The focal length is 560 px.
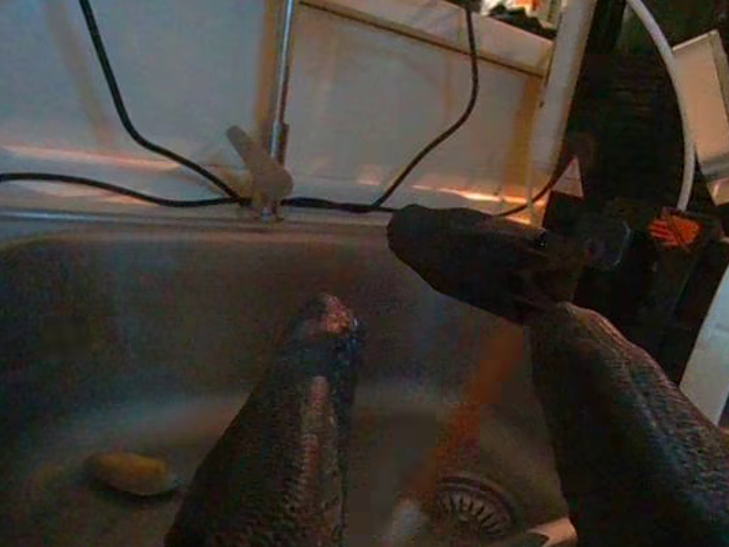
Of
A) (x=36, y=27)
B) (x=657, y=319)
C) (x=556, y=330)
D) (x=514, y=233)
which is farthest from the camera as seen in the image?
(x=36, y=27)

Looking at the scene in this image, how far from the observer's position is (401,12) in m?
0.58

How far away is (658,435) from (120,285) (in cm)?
44.1

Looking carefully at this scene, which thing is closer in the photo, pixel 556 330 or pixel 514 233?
pixel 556 330

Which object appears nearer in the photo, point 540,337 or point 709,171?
point 540,337

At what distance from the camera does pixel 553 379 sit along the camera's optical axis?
84mm

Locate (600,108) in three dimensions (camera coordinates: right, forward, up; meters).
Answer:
(0.253, 0.579, 0.177)

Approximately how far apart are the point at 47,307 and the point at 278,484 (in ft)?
1.31

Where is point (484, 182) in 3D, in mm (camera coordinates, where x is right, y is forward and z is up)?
(164, 749, 125)

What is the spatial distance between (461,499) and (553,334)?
46.8cm

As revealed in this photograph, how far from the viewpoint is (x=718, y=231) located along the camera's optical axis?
0.377 ft

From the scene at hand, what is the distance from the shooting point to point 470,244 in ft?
0.49

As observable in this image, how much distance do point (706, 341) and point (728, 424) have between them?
1.9cm

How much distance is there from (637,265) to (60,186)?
49.0cm

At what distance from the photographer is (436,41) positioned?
0.63 m

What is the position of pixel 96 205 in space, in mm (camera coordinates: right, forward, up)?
(-233, 484, 58)

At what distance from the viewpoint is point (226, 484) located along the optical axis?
0.06m

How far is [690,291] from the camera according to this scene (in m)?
0.11

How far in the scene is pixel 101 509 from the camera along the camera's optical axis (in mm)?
404

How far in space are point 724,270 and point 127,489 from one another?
0.44 metres

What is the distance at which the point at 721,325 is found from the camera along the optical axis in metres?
0.11

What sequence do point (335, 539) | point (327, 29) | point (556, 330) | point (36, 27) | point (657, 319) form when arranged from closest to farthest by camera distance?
point (335, 539) < point (556, 330) < point (657, 319) < point (36, 27) < point (327, 29)

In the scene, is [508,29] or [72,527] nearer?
[72,527]
